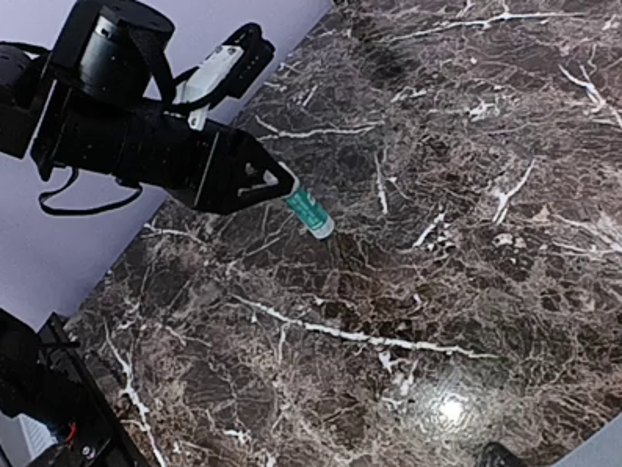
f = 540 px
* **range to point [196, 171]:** 0.391 meters
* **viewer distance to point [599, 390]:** 0.295 meters
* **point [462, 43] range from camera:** 0.584 meters
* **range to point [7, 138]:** 0.315 meters
